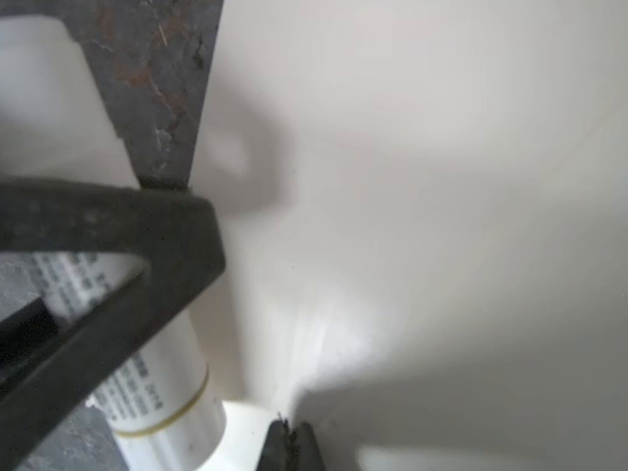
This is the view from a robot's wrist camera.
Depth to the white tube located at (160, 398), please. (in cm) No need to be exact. Looks like 8 cm.
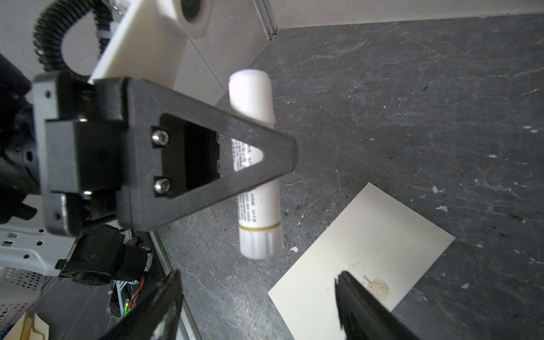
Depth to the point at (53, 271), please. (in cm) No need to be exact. Looks like 29 cm.
